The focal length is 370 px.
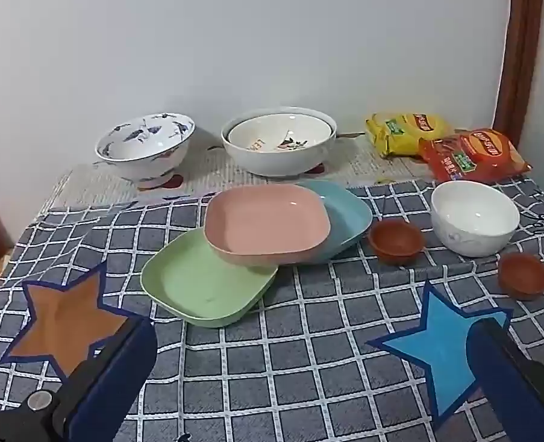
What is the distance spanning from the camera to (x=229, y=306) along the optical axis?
15.38 inches

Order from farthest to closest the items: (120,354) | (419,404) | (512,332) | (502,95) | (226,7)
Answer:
(502,95) → (226,7) → (512,332) → (419,404) → (120,354)

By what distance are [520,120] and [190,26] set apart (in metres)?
0.739

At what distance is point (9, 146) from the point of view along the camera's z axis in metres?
0.665

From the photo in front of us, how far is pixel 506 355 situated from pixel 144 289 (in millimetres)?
363

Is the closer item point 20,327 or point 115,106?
point 20,327

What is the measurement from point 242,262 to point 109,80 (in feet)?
1.595

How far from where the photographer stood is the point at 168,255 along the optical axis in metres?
0.444

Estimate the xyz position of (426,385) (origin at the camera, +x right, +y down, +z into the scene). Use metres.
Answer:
(0.140, 0.155, 0.298)

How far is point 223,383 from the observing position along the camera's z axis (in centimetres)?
32.3

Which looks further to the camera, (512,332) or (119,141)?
(119,141)

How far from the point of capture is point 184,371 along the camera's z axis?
33.3cm

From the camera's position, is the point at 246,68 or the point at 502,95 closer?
the point at 246,68

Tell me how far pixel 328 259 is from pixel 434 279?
0.433 feet

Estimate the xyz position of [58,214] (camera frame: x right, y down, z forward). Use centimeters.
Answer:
(-36.9, -1.0, 56.1)

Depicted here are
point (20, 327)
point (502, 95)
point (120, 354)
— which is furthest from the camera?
point (502, 95)

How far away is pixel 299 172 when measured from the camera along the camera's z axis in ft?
1.914

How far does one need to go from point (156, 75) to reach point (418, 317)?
59.9cm

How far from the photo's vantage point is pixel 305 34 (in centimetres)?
62.2

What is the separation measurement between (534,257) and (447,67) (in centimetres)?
48.0

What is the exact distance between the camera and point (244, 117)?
2.207ft

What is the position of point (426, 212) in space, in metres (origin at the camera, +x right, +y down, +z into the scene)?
(0.224, -0.011, 0.507)

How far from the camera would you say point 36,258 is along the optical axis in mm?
474
